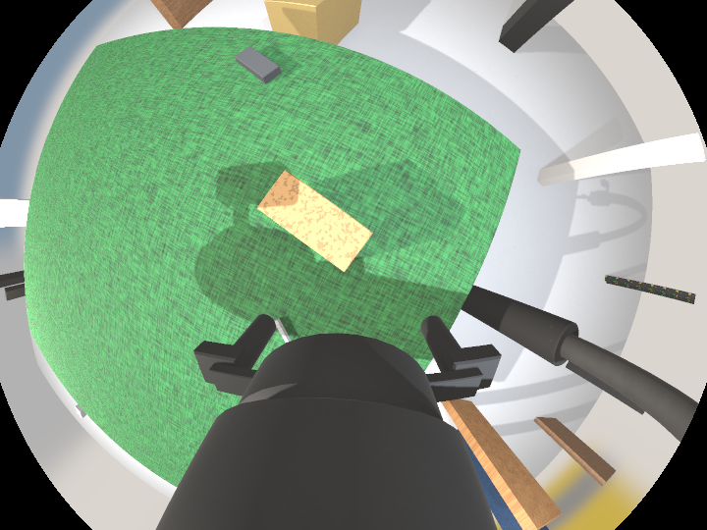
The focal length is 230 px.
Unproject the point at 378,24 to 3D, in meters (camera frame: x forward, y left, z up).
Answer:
(0.975, -0.174, 1.675)

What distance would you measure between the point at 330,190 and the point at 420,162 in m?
0.11

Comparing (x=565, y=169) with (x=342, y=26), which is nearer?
(x=342, y=26)

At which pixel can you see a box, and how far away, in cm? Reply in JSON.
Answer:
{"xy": [314, 220], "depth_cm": 18.1}

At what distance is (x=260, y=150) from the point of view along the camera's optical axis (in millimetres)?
234

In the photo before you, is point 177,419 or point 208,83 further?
point 177,419

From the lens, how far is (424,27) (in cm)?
99.4

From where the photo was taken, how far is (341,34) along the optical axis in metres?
0.92

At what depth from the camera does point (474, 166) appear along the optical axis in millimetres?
255

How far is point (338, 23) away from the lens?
789 millimetres

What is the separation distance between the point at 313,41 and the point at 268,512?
40.5cm

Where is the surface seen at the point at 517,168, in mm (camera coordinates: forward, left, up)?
(1159, -1078, 634)

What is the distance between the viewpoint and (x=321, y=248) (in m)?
0.18

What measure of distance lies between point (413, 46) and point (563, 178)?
1.29m

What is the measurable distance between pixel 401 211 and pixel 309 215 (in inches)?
4.64

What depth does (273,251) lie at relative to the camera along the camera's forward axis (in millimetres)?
249

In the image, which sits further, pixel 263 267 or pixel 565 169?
pixel 565 169

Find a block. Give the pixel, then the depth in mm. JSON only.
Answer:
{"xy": [258, 65], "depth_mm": 202}

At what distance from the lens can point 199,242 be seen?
0.24 metres
